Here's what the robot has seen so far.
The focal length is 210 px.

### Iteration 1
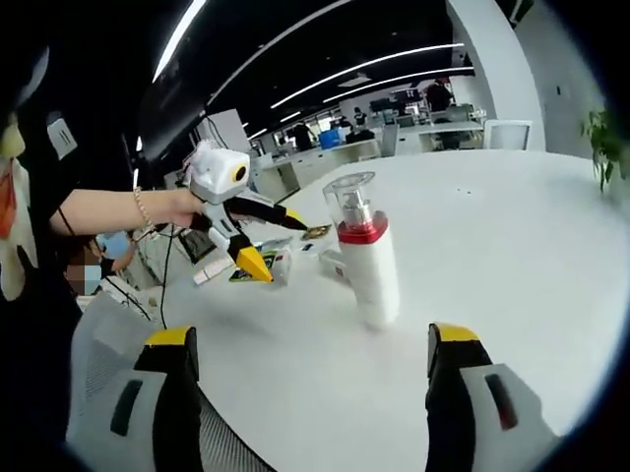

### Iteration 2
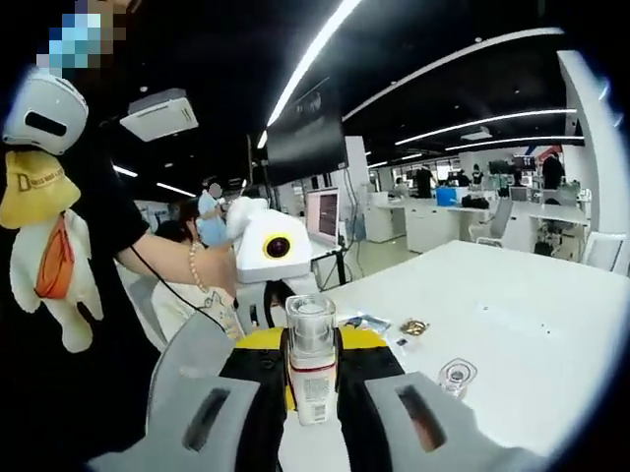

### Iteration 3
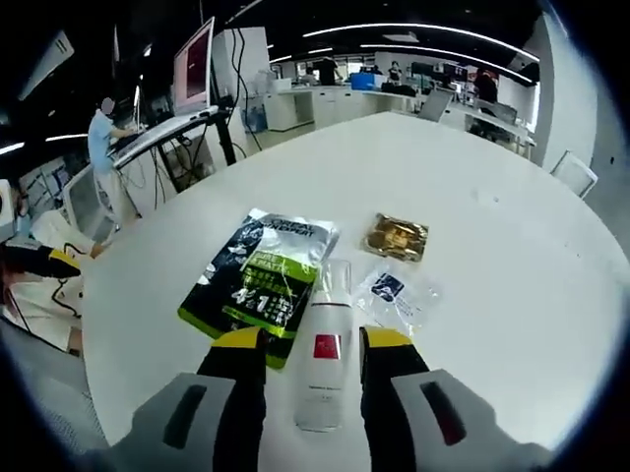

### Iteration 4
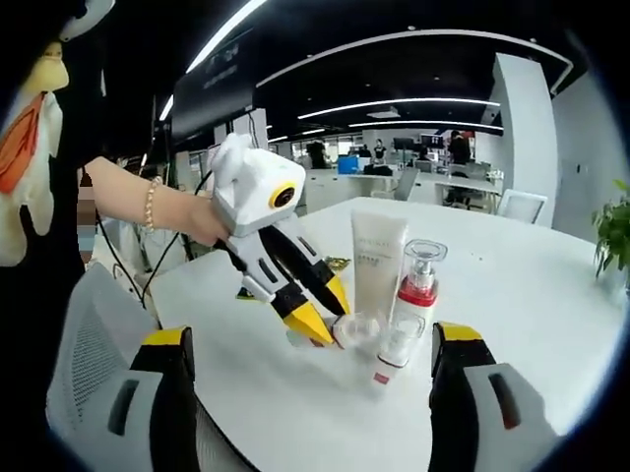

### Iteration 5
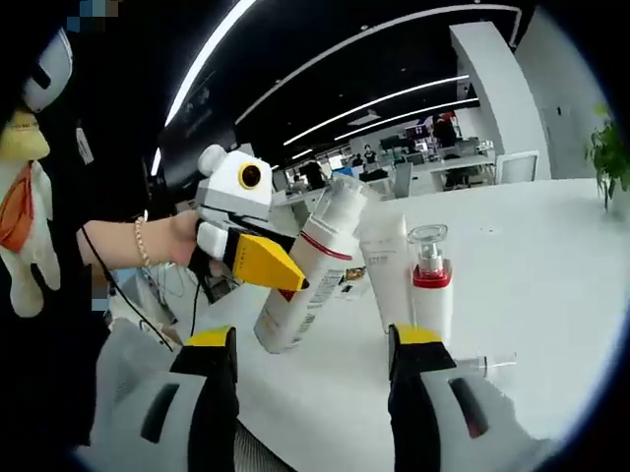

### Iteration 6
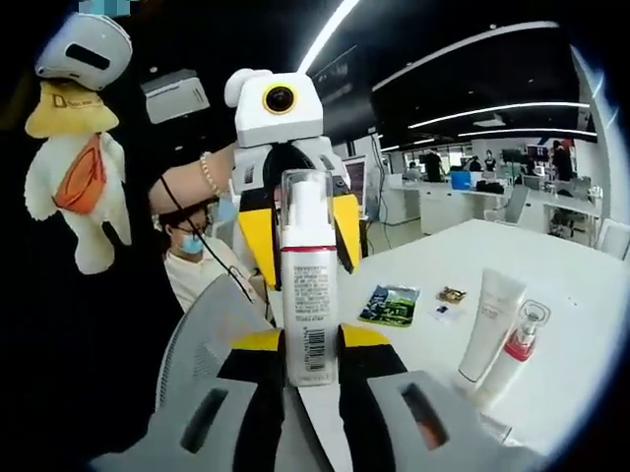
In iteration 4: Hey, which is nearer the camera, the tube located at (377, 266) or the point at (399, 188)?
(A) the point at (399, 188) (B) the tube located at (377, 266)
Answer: (B)
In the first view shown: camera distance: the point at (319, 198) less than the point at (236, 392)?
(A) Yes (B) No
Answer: (B)
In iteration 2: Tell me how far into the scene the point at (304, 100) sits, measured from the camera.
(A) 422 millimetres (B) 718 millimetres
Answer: (B)
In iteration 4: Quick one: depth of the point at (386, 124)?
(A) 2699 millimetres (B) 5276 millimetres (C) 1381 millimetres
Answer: (B)
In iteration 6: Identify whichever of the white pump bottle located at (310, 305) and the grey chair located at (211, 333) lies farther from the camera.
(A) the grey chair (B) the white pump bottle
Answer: (A)
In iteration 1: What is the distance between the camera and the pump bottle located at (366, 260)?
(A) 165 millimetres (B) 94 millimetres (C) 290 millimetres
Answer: (A)
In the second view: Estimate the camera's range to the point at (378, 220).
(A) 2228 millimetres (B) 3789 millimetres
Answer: (B)
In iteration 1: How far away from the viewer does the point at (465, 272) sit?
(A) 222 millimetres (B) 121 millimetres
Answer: (A)
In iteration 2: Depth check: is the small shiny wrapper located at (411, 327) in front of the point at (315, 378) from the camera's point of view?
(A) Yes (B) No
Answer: (B)
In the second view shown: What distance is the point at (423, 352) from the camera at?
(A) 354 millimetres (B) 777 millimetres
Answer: (A)
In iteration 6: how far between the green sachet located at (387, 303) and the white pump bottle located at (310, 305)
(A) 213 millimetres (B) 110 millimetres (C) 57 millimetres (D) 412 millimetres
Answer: (D)
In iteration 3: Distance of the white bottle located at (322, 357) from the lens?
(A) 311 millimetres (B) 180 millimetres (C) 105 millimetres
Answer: (C)
